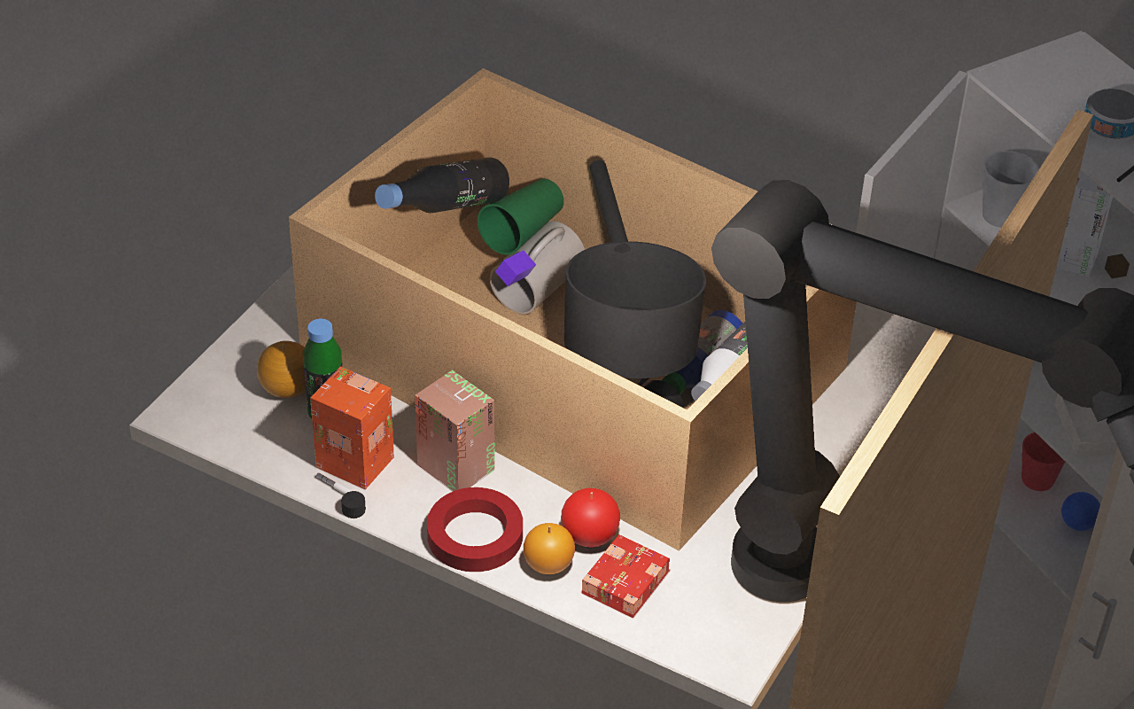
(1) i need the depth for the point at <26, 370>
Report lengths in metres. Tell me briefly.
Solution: Around 3.81 metres.
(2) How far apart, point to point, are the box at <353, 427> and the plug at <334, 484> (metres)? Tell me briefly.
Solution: About 0.10 metres, straight-line.
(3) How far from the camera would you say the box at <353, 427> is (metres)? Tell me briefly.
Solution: I'd estimate 2.51 metres.
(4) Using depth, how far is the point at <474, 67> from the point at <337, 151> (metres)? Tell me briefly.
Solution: It comes to 0.41 metres.
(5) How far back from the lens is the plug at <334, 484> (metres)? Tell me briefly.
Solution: Roughly 2.58 metres from the viewpoint.
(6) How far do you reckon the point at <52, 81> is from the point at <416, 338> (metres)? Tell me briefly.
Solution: They're about 2.14 metres apart.
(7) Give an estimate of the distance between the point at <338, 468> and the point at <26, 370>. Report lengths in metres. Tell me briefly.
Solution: Around 1.42 metres, point to point.
